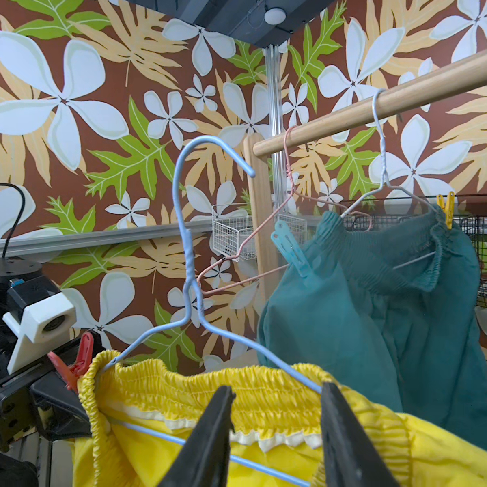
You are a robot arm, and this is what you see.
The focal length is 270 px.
<question>Sideways move to line up with the red clothespin located at (85, 355), please.
A) left 18.1 cm
B) right 18.1 cm</question>
<answer>A) left 18.1 cm</answer>
<question>Question for the scene: gripper goes 5 cm ahead in its facing direction — is the red clothespin located at (85, 355) still beyond it?
A) No
B) Yes</question>
<answer>B) Yes</answer>
